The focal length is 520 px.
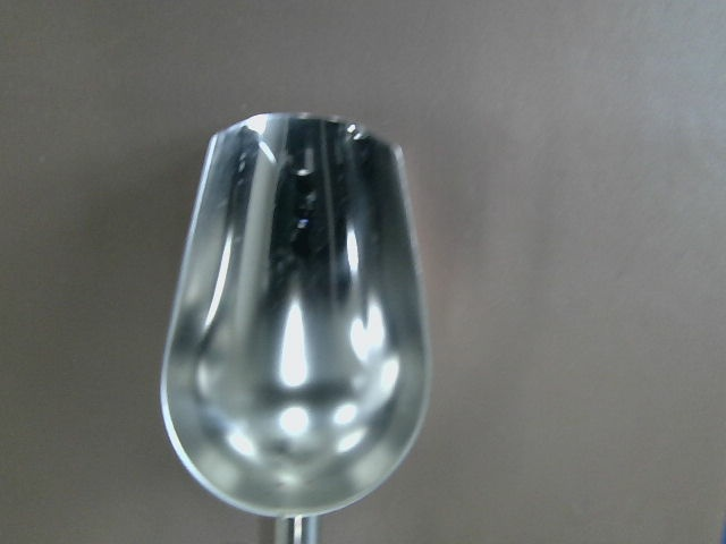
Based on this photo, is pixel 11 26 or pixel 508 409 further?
pixel 508 409

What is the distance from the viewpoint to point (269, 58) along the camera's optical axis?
20.7cm

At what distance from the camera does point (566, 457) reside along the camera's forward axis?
0.261 metres

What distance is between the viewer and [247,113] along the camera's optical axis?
0.688 feet

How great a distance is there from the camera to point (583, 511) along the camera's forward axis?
268 mm

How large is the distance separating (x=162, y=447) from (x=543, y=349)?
179 mm

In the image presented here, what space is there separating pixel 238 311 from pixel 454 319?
97 mm

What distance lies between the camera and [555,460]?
0.855ft

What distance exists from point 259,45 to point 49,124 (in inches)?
3.38

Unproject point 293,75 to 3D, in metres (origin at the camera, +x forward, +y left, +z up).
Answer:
(0.210, 0.028, 0.078)

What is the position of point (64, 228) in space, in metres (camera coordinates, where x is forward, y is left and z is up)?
(0.208, 0.119, 0.017)

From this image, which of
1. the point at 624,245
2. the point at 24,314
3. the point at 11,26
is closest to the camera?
the point at 11,26

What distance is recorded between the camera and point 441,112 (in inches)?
8.69

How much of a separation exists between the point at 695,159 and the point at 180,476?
0.903 feet

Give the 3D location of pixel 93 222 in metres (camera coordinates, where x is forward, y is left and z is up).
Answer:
(0.210, 0.108, 0.019)

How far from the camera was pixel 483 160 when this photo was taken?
22.7 cm

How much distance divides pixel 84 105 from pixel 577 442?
0.876ft

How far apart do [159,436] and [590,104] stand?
0.238 m

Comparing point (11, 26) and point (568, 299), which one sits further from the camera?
point (568, 299)

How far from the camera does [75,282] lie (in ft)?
0.699

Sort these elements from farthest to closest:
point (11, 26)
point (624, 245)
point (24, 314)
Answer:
point (624, 245) > point (24, 314) > point (11, 26)

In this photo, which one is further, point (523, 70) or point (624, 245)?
point (624, 245)

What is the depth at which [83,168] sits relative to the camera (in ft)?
0.673
